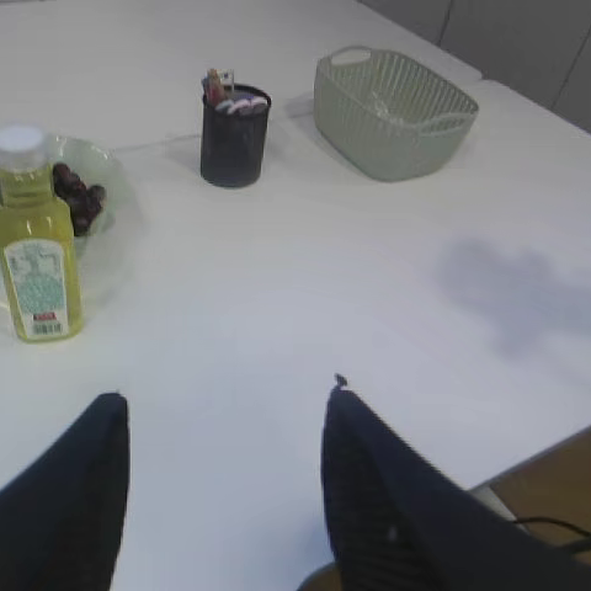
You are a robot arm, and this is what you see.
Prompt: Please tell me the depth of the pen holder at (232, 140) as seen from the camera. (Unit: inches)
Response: 28.0 in.

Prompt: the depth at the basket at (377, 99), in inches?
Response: 35.4 in.

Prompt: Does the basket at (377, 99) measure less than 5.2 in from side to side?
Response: No.

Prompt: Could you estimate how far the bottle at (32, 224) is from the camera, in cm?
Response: 46.9 cm.

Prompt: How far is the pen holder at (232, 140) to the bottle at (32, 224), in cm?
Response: 31.5 cm.

